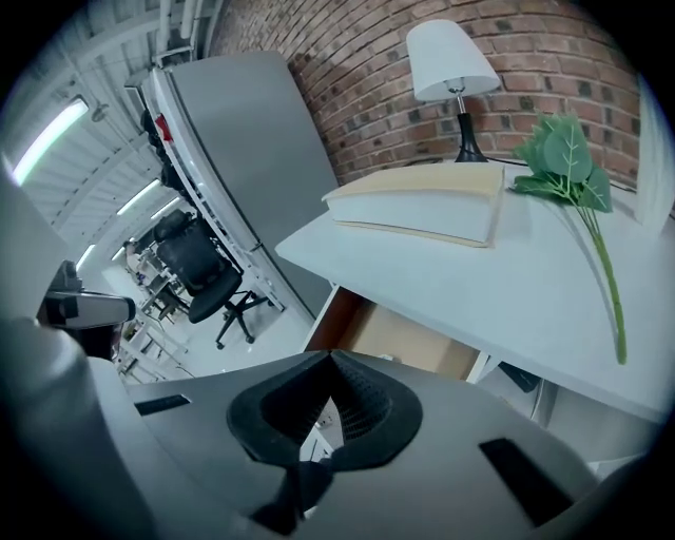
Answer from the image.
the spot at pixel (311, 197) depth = 68.7 cm
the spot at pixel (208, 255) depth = 124.0 cm
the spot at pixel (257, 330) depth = 123.0 cm
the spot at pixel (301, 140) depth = 57.6 cm
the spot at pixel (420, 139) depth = 43.2 cm
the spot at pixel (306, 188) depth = 65.7 cm
